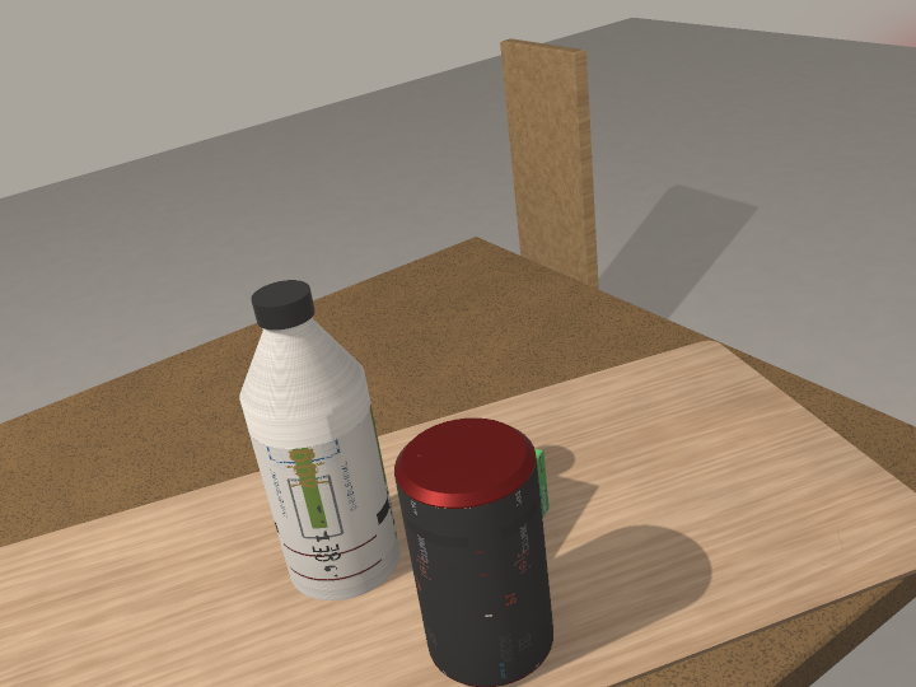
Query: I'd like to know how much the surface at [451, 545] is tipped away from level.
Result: 90°.
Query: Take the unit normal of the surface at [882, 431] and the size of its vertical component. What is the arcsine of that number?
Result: 90°.
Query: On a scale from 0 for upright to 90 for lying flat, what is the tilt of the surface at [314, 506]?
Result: 0°.
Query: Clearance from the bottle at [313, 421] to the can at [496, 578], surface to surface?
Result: 1.8 inches.
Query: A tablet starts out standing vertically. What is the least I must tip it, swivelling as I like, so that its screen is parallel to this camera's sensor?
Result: 29°.
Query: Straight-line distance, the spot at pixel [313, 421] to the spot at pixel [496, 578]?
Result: 4.8 inches.
